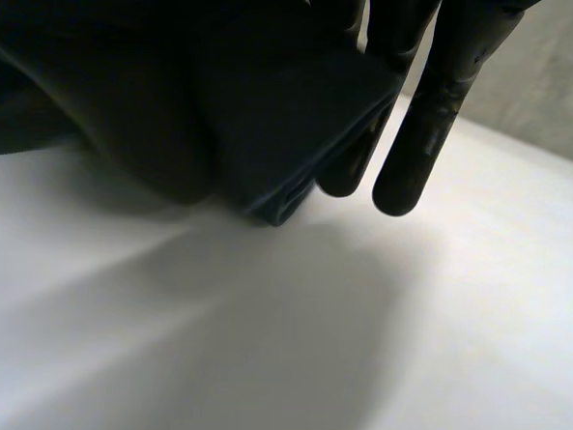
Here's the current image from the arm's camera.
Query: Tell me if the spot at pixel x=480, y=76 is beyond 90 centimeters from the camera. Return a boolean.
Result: false
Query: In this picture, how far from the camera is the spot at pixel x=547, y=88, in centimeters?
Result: 54.3 centimeters
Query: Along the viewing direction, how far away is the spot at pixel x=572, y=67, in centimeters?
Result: 52.0 centimeters
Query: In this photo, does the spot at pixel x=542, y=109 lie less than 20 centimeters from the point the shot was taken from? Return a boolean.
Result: false
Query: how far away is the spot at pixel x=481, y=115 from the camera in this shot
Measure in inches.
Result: 23.8 inches
